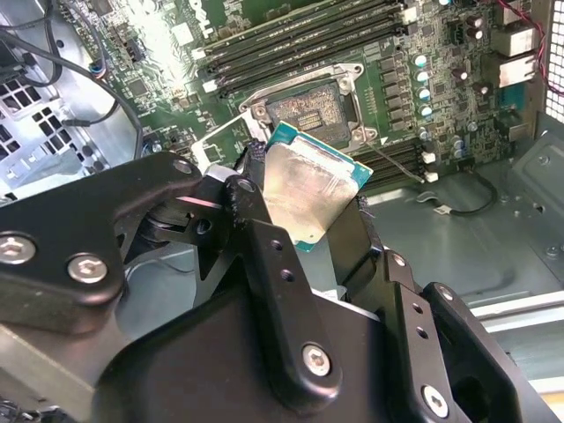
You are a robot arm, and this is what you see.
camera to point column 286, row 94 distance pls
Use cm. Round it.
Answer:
28 centimeters
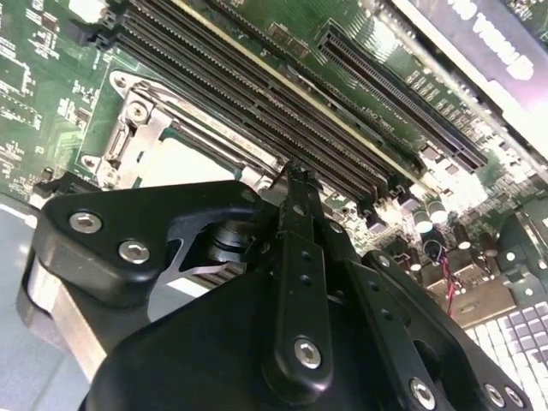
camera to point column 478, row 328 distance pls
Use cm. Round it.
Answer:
18 centimeters
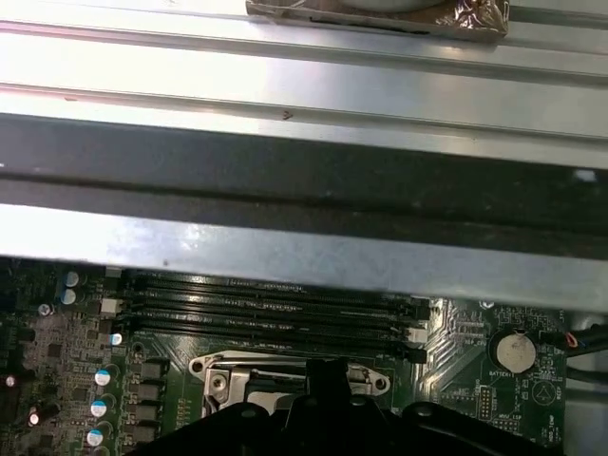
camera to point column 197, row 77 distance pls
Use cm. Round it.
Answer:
23 centimeters
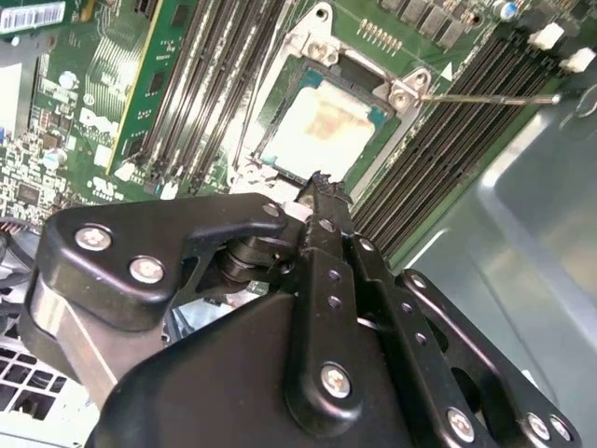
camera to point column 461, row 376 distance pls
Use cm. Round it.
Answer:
10 centimeters
